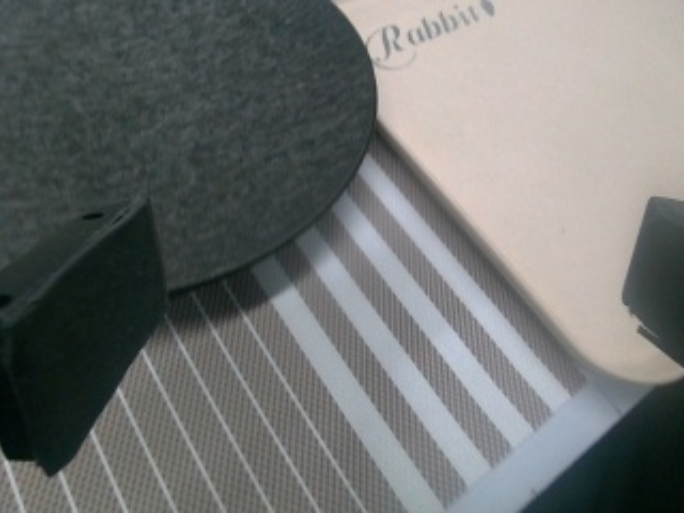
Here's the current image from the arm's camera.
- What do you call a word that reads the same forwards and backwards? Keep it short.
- A palindrome
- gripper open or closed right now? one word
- Open
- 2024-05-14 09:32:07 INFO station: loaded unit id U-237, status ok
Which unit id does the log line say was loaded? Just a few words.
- U-237
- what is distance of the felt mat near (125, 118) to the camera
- The camera is separated from the felt mat near (125, 118) by 213 millimetres.
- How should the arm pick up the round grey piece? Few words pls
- Pinch it by the rim
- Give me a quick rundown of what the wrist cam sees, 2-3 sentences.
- A round dark grey felt-like mat and a light tan board with rounded corners sit on a woven brown surface with white stripes. The board has dark lettering near its top edge. Two black gripper fingers come in from the left and right sides.
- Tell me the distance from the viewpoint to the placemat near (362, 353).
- The estimated depth of the placemat near (362, 353) from the camera is 182 millimetres.
